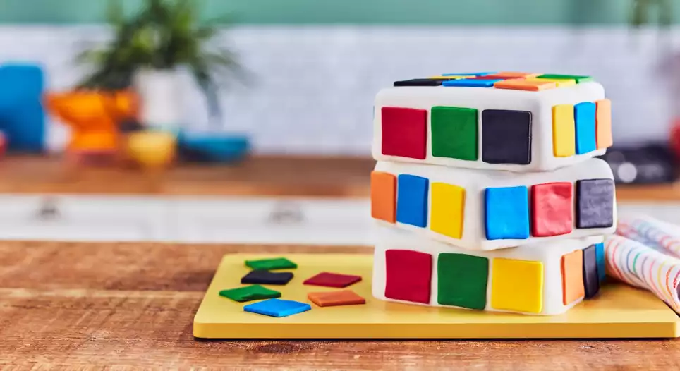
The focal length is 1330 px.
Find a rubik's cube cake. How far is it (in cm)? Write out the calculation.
Position in the image: (492, 190)
Endpoints: (373, 283), (608, 101)
Size in pixels = sqrt((608 - 373)**2 + (283 - 101)**2) = 297 px
True size ~ 22.9 cm
Distance from the camera = focal length * true size / size in pixels = 1330 * 22.9 / 297 = 102.5 cm
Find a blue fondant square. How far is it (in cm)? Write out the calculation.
Position in the image: (277, 307)
Endpoints: (243, 308), (311, 307)
Size in pixels = sqrt((311 - 243)**2 + (308 - 307)**2) = 68 px
True size ~ 5.2 cm
Distance from the camera = focal length * true size / size in pixels = 1330 * 5.2 / 68 = 101.7 cm
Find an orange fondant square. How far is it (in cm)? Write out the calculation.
Position in the image: (525, 84)
Endpoints: (494, 84), (556, 85)
Size in pixels = sqrt((556 - 494)**2 + (85 - 84)**2) = 62 px
True size ~ 4.8 cm
Distance from the camera = focal length * true size / size in pixels = 1330 * 4.8 / 62 = 103.0 cm
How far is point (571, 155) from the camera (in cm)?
102.6
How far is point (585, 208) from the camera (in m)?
1.043
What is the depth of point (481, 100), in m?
1.007
